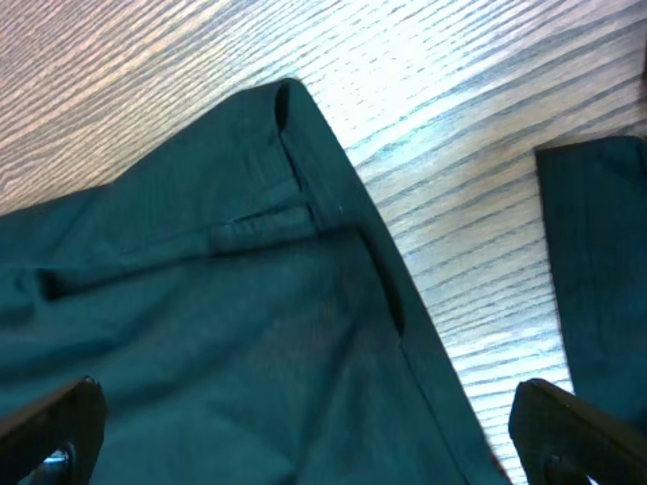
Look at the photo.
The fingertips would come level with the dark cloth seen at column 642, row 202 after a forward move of 106 mm.
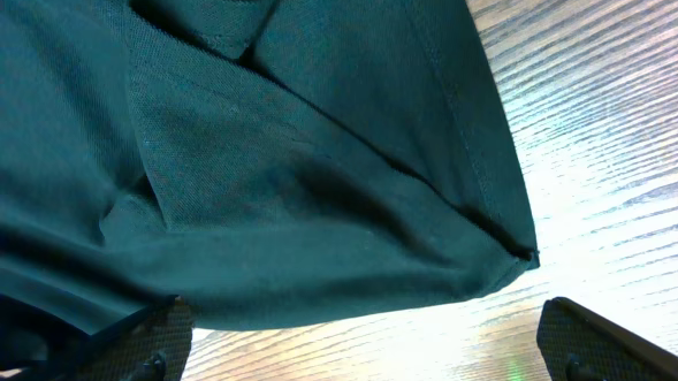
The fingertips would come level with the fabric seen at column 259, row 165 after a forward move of 98 mm.
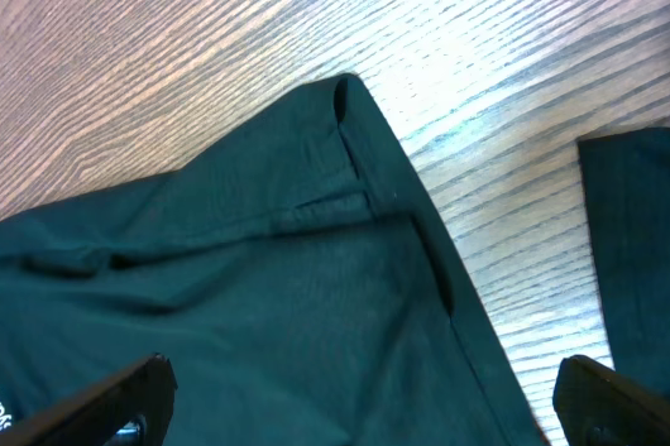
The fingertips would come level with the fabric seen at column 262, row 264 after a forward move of 155 mm.
